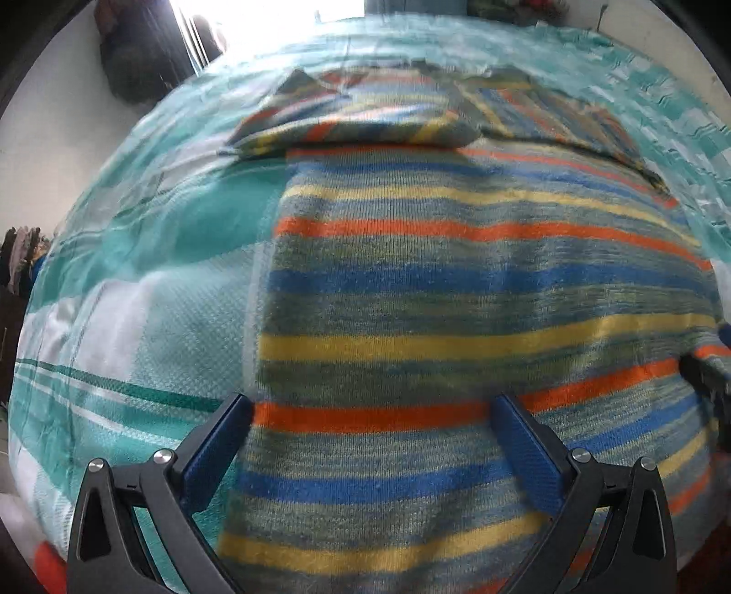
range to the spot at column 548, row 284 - 10.0 cm.
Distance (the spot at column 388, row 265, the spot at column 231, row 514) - 11.4 cm.
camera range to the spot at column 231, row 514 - 7.4 cm.
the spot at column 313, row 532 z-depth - 6.8 cm.
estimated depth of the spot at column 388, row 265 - 11.0 cm.
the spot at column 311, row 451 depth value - 8.3 cm.
